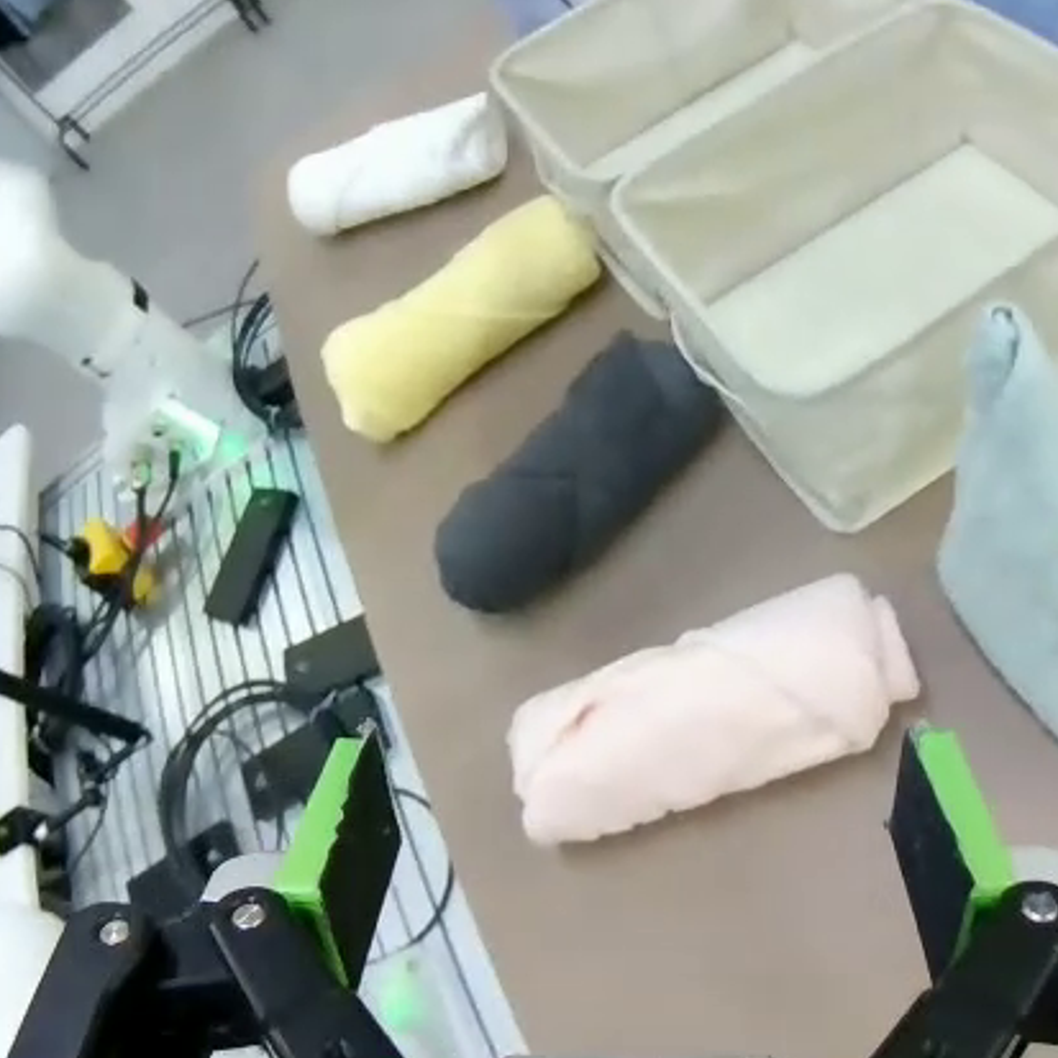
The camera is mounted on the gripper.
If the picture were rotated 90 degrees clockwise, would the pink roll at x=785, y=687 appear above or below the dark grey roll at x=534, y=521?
below
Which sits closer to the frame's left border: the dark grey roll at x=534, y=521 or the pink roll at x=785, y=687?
the dark grey roll
